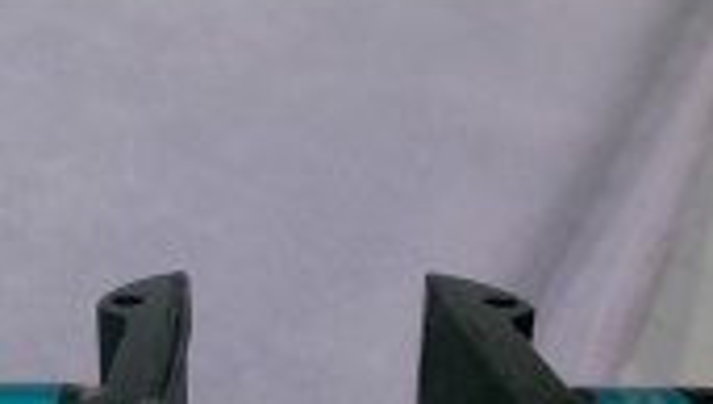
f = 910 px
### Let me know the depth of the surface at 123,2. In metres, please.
0.231 m or so.

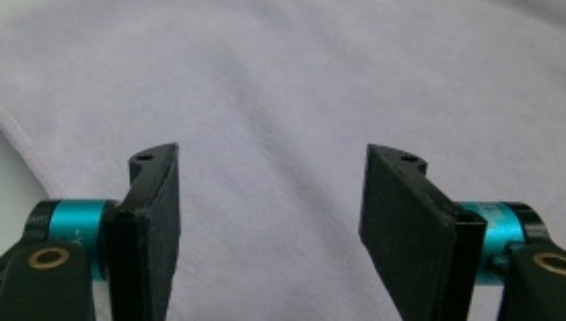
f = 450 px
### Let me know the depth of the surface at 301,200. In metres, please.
0.187 m or so.

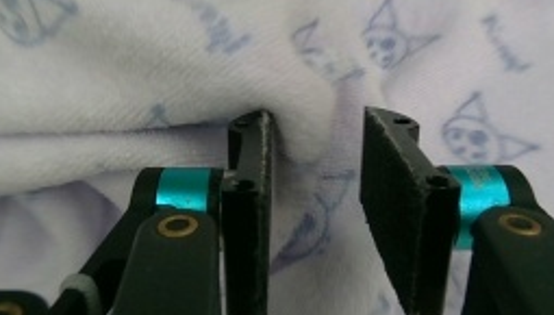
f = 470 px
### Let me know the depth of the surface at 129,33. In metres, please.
0.112 m or so.

